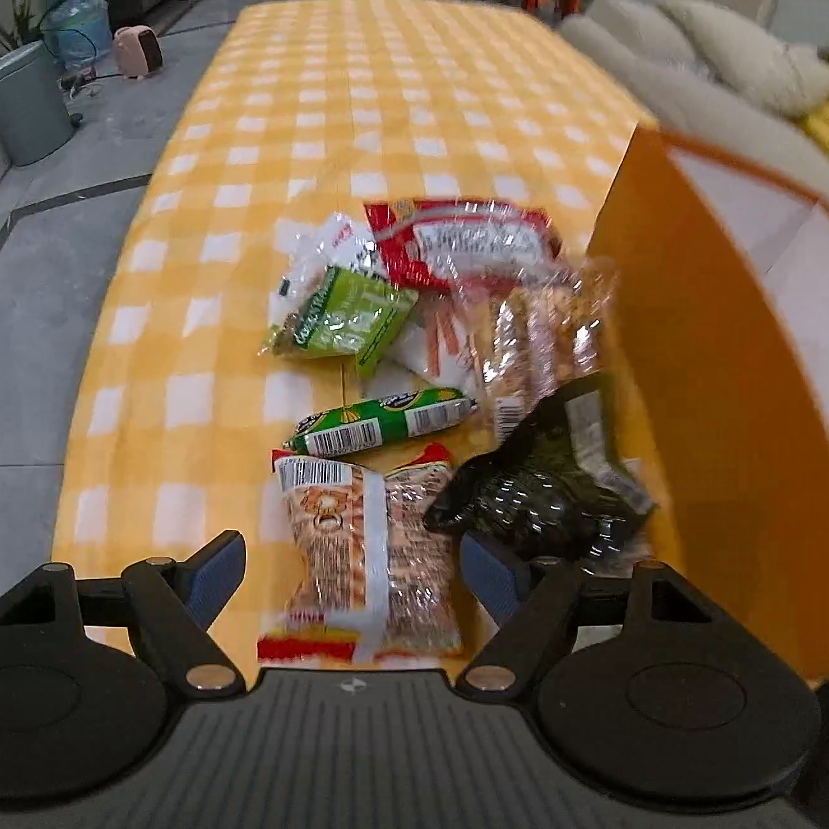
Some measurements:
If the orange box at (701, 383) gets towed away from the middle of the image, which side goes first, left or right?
right
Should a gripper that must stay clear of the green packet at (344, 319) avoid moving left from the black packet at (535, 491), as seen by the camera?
yes
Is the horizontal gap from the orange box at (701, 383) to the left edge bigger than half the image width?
yes
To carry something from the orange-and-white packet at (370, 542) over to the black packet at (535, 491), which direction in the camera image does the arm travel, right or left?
right
